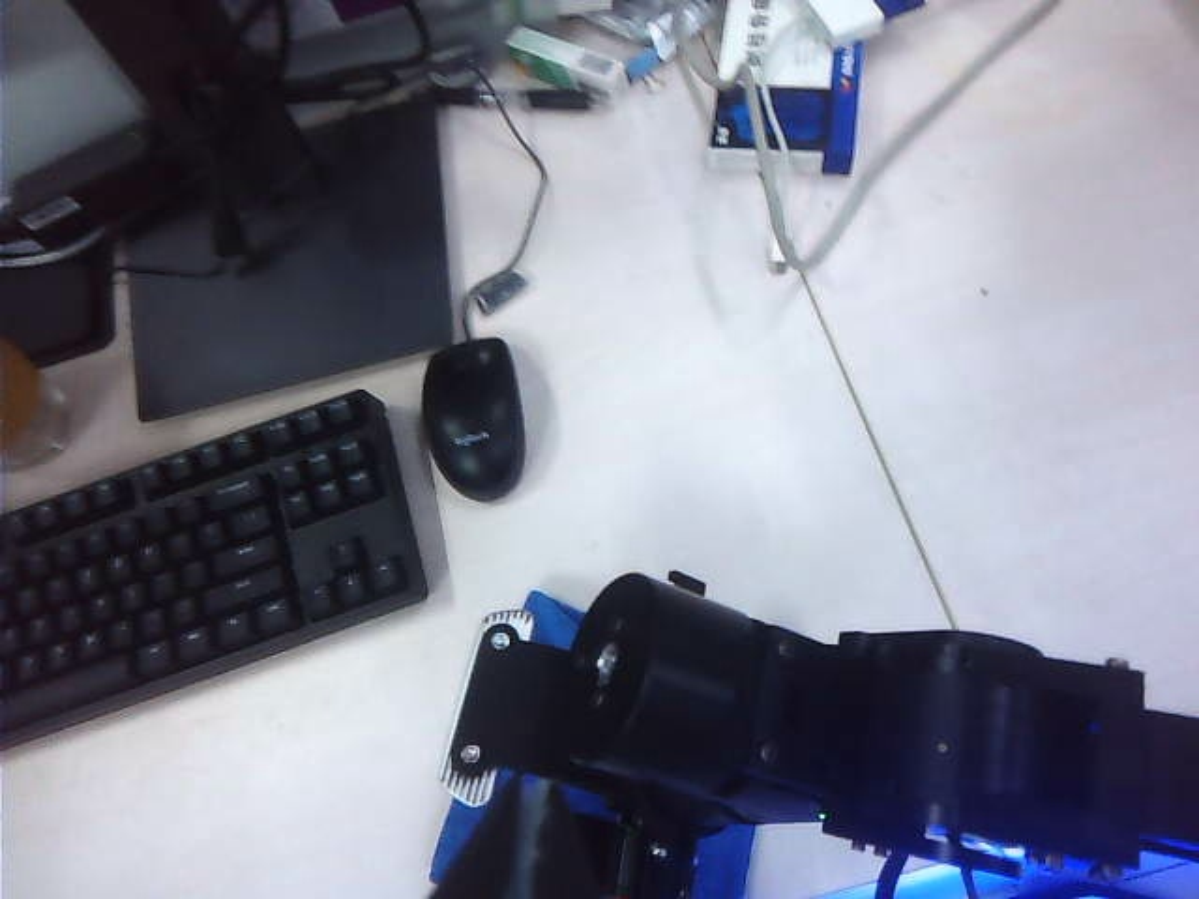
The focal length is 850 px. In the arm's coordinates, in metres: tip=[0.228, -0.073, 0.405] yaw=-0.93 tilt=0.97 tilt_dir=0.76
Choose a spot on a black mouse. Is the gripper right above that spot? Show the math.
Black mouse: at (473, 418)
Where the gripper would land: (722, 854)
Error right in the picture ~ -0.138 m
Error up in the picture ~ 0.234 m
Picture right, in the arm's axes = (cos(yaw), sin(yaw)) = (cos(-0.93), sin(-0.93)) = (0.598, -0.802)
Picture up, in the arm's axes = (-sin(yaw), cos(yaw)) = (0.802, 0.598)
Move = error right * picture right + error up * picture up = -0.138 * (0.598, -0.802) + 0.234 * (0.802, 0.598) = (0.105, 0.251) m
Target = tip + move = (0.228, -0.073) + (0.105, 0.251) = (0.333, 0.178) m
Distance to move = sqrt(0.105**2 + 0.251**2) = 0.272 m
Lined up (within 0.02 m)? 0.272 >= 0.02, so no
